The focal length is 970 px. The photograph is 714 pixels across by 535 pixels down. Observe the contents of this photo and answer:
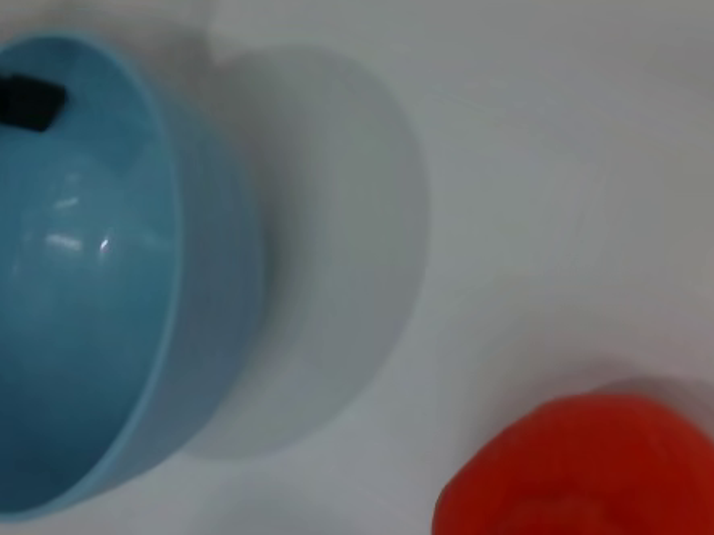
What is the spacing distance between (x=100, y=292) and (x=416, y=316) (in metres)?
0.118

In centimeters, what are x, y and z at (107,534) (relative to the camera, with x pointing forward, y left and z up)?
(34.3, 8.7, -9.3)

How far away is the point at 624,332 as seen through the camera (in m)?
0.266

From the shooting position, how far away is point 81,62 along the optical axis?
298 millimetres

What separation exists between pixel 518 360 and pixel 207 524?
0.119m

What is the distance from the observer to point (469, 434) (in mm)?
283

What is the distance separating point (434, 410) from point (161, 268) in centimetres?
11.1

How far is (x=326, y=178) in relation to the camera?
32.5cm

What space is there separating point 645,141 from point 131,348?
182 mm

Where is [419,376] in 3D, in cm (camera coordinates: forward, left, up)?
(29.4, -1.9, -3.3)

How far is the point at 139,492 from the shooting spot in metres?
0.340

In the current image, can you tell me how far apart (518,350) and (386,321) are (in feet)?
0.146

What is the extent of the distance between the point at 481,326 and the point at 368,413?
0.147 feet

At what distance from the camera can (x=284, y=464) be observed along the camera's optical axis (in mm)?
312

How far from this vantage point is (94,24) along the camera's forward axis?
40.1cm

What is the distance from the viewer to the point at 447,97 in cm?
30.8

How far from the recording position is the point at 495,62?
30.3 centimetres

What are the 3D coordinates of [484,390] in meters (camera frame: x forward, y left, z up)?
(0.283, -0.037, -0.035)
